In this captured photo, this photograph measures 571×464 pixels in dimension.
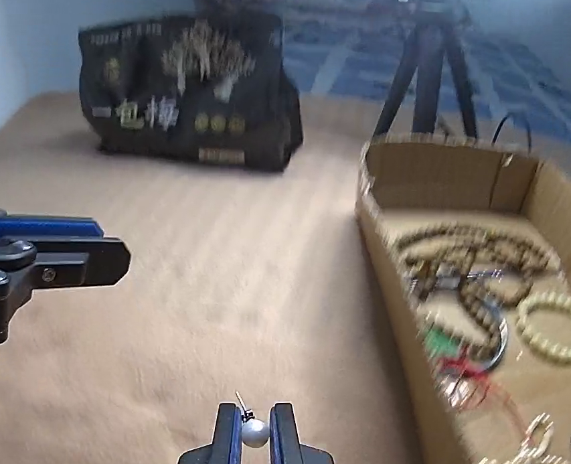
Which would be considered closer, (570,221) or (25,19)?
(570,221)

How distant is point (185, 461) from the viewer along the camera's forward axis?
0.282 ft

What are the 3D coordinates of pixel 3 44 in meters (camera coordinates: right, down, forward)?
(-0.439, -0.333, 0.507)

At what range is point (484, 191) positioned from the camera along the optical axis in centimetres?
32.2

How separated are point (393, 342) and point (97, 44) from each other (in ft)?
1.311

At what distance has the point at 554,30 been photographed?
117.2cm

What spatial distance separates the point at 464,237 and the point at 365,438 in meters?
0.177

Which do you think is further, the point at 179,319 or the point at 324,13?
the point at 324,13

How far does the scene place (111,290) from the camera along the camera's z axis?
0.265m

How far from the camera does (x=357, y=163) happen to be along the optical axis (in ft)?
1.303

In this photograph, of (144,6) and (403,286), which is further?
(144,6)

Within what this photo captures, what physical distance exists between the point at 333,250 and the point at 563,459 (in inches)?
8.07

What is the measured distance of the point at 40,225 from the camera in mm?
135

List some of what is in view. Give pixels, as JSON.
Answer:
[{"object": "cream beaded bracelet", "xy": [556, 327]}]

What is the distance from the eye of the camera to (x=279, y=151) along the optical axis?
370 millimetres

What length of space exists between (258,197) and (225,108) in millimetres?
89

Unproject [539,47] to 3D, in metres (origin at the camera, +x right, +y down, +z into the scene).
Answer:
(0.956, -0.745, 1.241)

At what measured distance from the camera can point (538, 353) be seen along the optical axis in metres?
0.214
